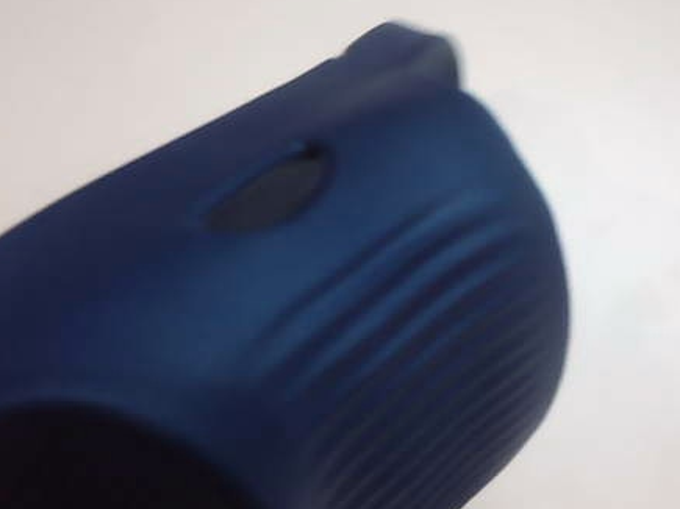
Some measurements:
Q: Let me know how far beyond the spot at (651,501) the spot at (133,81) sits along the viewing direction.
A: Compared with the spot at (651,501), the spot at (133,81) is farther from the lens by 102 millimeters.
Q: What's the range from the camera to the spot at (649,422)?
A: From the viewpoint of this photo, the spot at (649,422) is 256 millimeters away.
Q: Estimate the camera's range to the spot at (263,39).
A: Relative to the camera, the spot at (263,39) sits at a depth of 353 millimeters.
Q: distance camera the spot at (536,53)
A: The picture puts the spot at (536,53) at a depth of 337 millimeters.
